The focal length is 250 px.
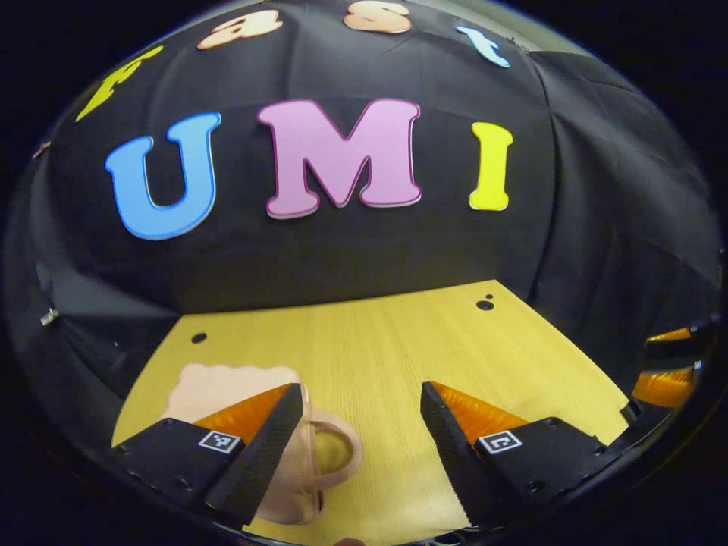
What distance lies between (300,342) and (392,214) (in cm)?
42.5

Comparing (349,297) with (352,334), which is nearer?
(352,334)

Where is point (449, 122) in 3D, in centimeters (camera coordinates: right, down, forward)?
(20.9, -42.7, 47.4)

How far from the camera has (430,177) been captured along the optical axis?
0.546 metres

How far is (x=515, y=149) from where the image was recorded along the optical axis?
53.3 cm

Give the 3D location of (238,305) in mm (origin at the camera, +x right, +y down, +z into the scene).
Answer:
(-380, 111, 670)

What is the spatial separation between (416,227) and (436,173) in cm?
16.9

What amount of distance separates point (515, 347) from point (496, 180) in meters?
0.513

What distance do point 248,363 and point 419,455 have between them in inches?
17.37

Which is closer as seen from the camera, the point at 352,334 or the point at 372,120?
the point at 372,120

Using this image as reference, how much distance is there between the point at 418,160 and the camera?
0.517m

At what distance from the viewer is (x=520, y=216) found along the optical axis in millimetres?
657

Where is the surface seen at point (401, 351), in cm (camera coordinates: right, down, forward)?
(8.6, 20.4, 53.5)

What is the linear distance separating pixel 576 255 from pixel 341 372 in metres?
0.883

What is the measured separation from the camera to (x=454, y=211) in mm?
607

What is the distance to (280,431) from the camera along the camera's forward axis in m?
0.094

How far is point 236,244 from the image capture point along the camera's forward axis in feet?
1.772

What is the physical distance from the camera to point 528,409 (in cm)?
31.6

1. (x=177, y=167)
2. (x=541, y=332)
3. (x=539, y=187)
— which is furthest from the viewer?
(x=539, y=187)

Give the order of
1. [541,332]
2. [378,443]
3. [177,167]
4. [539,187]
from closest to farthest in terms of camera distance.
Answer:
[378,443] < [177,167] < [541,332] < [539,187]

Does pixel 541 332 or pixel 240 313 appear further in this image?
pixel 240 313

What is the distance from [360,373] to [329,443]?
197 mm

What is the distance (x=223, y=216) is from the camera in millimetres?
488
